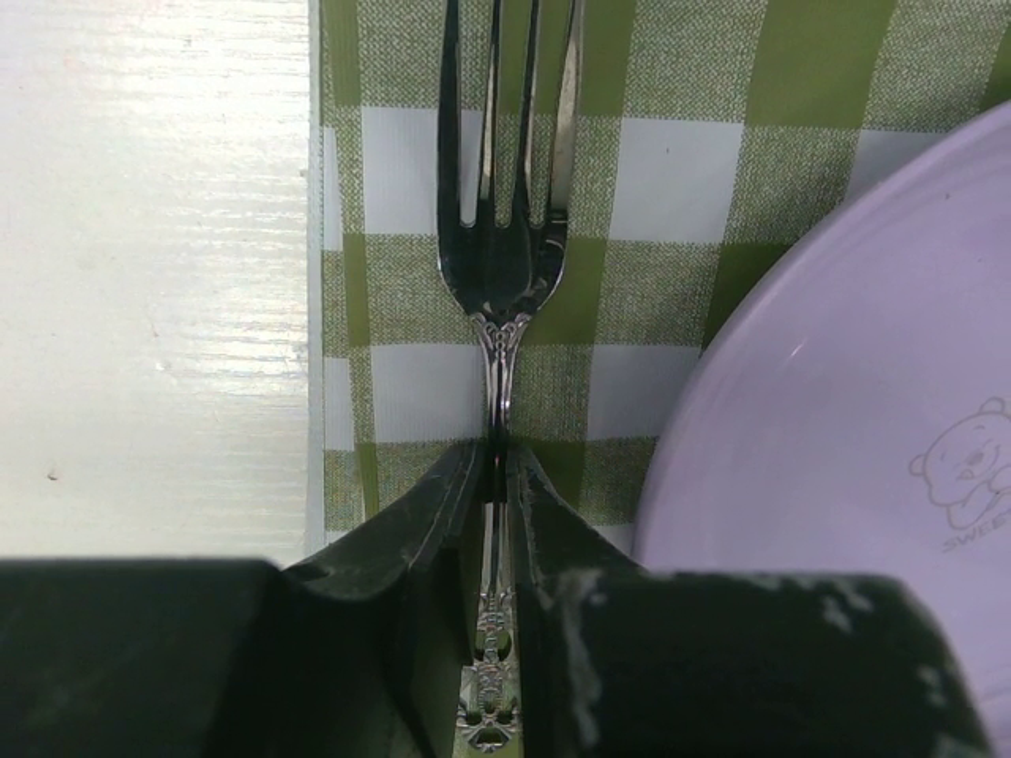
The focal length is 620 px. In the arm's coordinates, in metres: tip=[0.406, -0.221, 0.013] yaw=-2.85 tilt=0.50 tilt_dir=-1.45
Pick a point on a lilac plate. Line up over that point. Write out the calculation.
Lilac plate: at (836, 444)
Where the gripper would land: (493, 452)
Gap right in the image ≈ 0.085 m
Gap up in the image ≈ 0.001 m
Image right, in the arm's axes = (cos(yaw), sin(yaw)) = (cos(-2.85), sin(-2.85)) = (-0.958, -0.287)
Image up, in the arm's axes = (-sin(yaw), cos(yaw)) = (0.287, -0.958)
Move = gap right × image right + gap up × image up = 0.085 × (-0.958, -0.287) + 0.001 × (0.287, -0.958) = (-0.081, -0.025) m
Goal = tip + move = (0.406, -0.221) + (-0.081, -0.025) = (0.325, -0.246) m
Distance to move = √((-0.081)² + (-0.025)²) = 0.085 m
Already lined up (within 0.02 m)? 0.085 ≥ 0.02, so no
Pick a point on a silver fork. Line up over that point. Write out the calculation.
Silver fork: at (506, 237)
Where the gripper would land: (493, 452)
Gap right in the image ≈ 0.003 m
Gap up in the image ≈ 0.052 m
Image right, in the arm's axes = (cos(yaw), sin(yaw)) = (cos(-2.85), sin(-2.85)) = (-0.958, -0.287)
Image up, in the arm's axes = (-sin(yaw), cos(yaw)) = (0.287, -0.958)
Move = gap right × image right + gap up × image up = 0.003 × (-0.958, -0.287) + 0.052 × (0.287, -0.958) = (0.012, -0.051) m
Goal = tip + move = (0.406, -0.221) + (0.012, -0.051) = (0.418, -0.272) m
Distance to move = √(0.012² + (-0.051)²) = 0.052 m
Already lined up (within 0.02 m)? 0.052 ≥ 0.02, so no
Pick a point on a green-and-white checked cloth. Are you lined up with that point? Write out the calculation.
Green-and-white checked cloth: at (664, 157)
Where the gripper would land: (493, 452)
Gap right in the image ≈ 0.035 m
Gap up in the image ≈ 0.067 m
Image right, in the arm's axes = (cos(yaw), sin(yaw)) = (cos(-2.85), sin(-2.85)) = (-0.958, -0.287)
Image up, in the arm's axes = (-sin(yaw), cos(yaw)) = (0.287, -0.958)
Move = gap right × image right + gap up × image up = 0.035 × (-0.958, -0.287) + 0.067 × (0.287, -0.958) = (-0.014, -0.074) m
Goal = tip + move = (0.406, -0.221) + (-0.014, -0.074) = (0.392, -0.295) m
Distance to move = √((-0.014)² + (-0.074)²) = 0.075 m
Lined up (within 0.02 m)? 0.075 ≥ 0.02, so no
